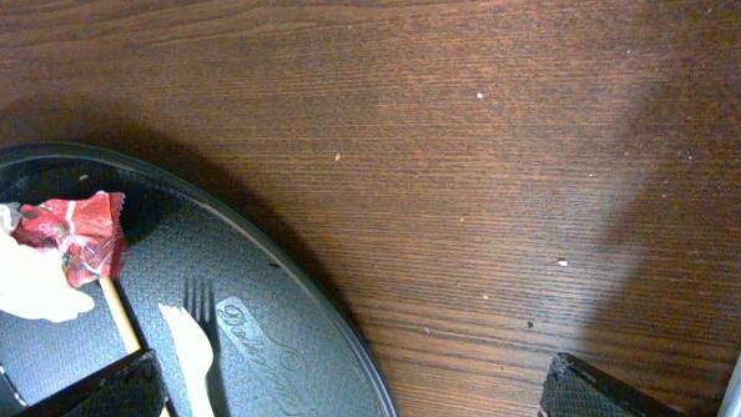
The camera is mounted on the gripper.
- The white tissue at pixel (11, 270), left of the hand or right of it?
- left
- Relative to my fingertips, how far to the side is the fork at pixel (195, 350)?
- 10.0cm to the left
- How far away along the pointing direction is the white tissue at pixel (11, 270) from the gripper fingertips?
- 13.3cm
